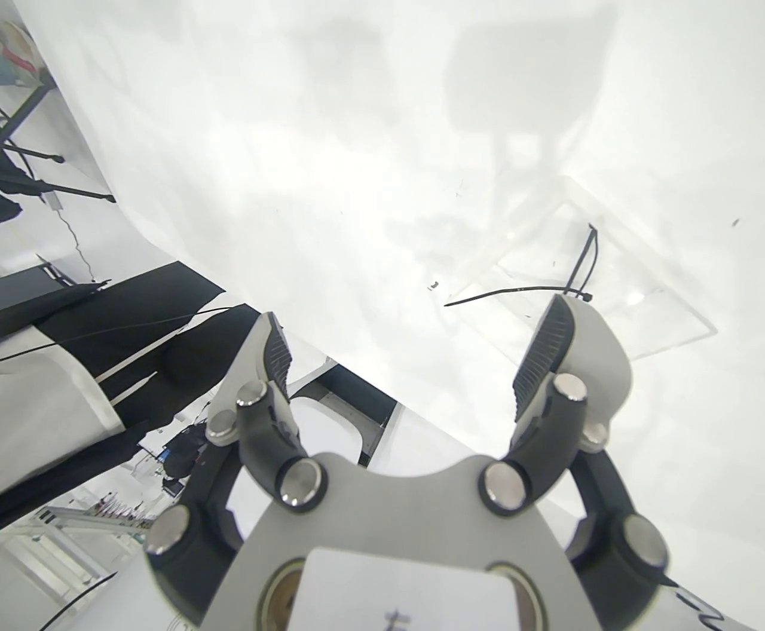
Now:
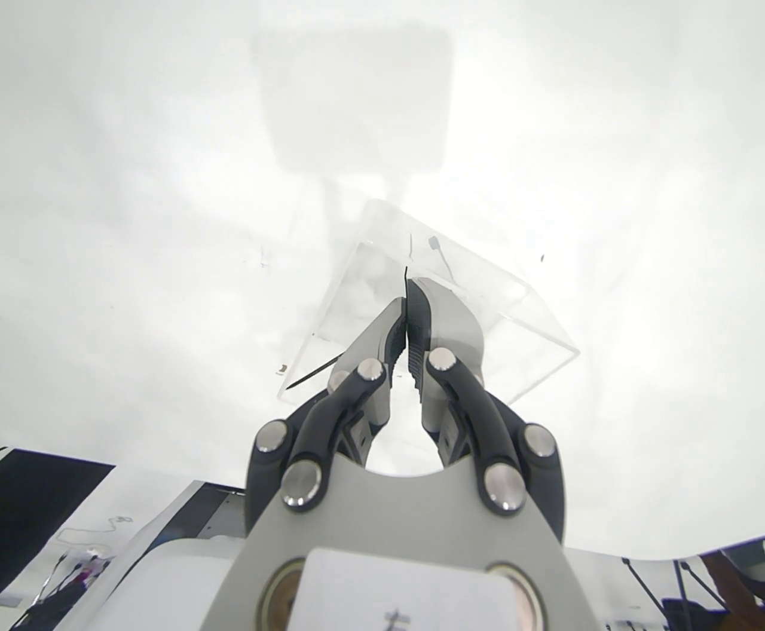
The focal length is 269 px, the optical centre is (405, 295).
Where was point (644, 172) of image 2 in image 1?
out of view
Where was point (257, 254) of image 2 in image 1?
[455, 186]
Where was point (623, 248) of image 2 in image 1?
out of view
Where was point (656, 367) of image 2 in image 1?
out of view
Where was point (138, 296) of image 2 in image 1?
[360, 208]
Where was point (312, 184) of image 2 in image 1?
[525, 130]
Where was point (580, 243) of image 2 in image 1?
out of view
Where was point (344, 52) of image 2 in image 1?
[602, 15]
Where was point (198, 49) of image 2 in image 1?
[482, 19]
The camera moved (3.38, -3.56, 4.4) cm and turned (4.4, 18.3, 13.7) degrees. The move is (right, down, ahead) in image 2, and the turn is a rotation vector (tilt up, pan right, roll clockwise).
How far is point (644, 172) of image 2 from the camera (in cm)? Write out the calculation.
Same point in image 1: out of view, so can't triangulate
Estimated depth ≈ 10.2 cm
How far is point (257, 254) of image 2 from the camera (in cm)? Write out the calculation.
Same point in image 1: (455, 186)
Lens distortion: small
Without the rotation = (455, 186) rotated by (-4.4, -18.3, -13.7) degrees = (345, 210)
Parallax in x = 345 - 257 = 88 px
Pixels from centre = 345 - 405 = -60 px
Depth = (focal length × move right - pixels from centre × move ahead) / parallax = (269 × 3.38 - (-60) × 4.4) / 88 = (909.22 - (-264)) / 88 = 1173.22 / 88 = 13.3 cm
